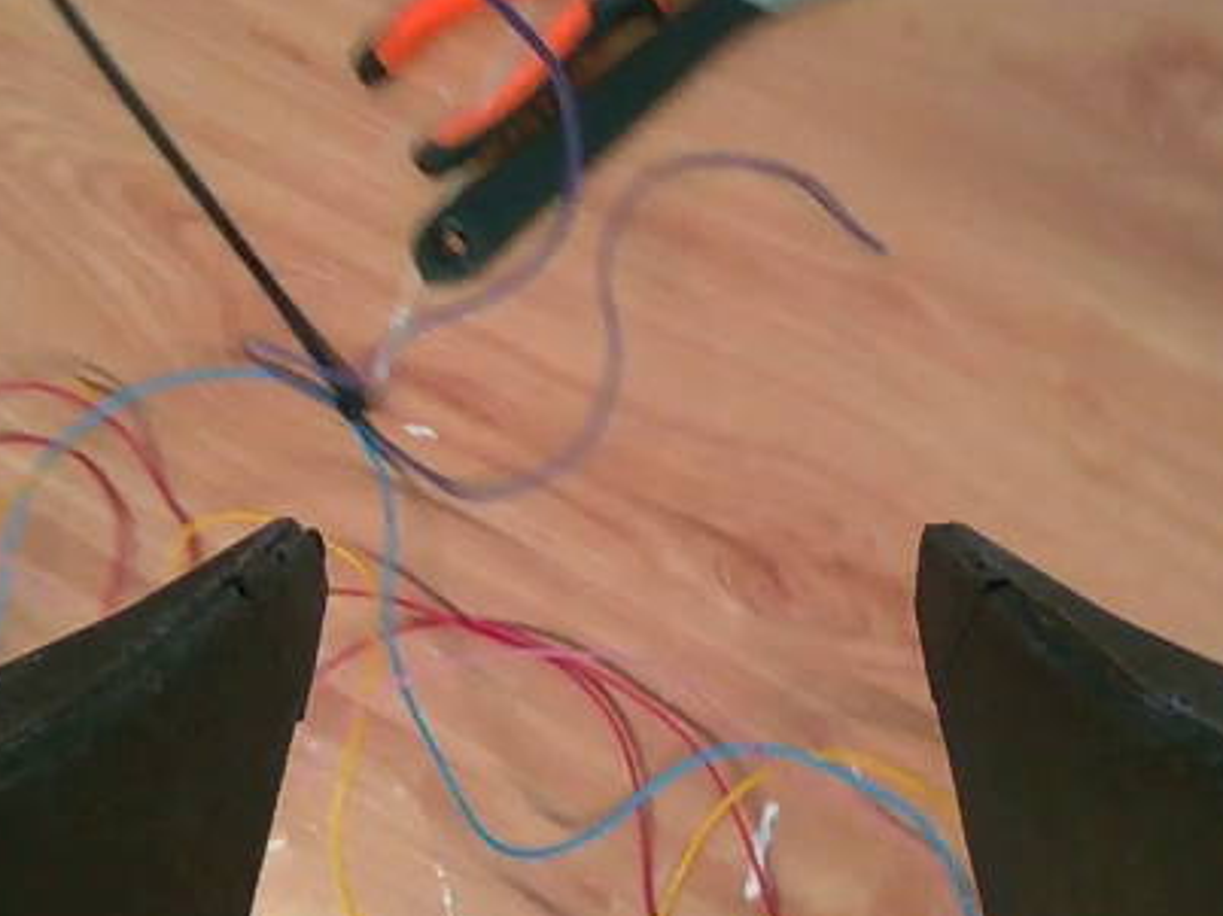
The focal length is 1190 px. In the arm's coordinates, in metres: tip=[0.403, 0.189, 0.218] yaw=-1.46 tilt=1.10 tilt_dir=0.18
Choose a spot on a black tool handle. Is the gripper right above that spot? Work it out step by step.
Black tool handle: pixel (506, 196)
Where the gripper would land: (695, 615)
Gap right in the image ~ -0.056 m
Gap up in the image ~ 0.127 m
Image right, in the arm's axes = (cos(yaw), sin(yaw)) = (cos(-1.46), sin(-1.46)) = (0.111, -0.994)
Image up, in the arm's axes = (-sin(yaw), cos(yaw)) = (0.994, 0.111)
Move = gap right * image right + gap up * image up = -0.056 * (0.111, -0.994) + 0.127 * (0.994, 0.111) = (0.120, 0.070) m
Goal = tip + move = (0.403, 0.189) + (0.120, 0.070) = (0.523, 0.259) m
Length of the move = sqrt(0.120**2 + 0.070**2) = 0.139 m
Lined up (within 0.02 m)? 0.139 >= 0.02, so no
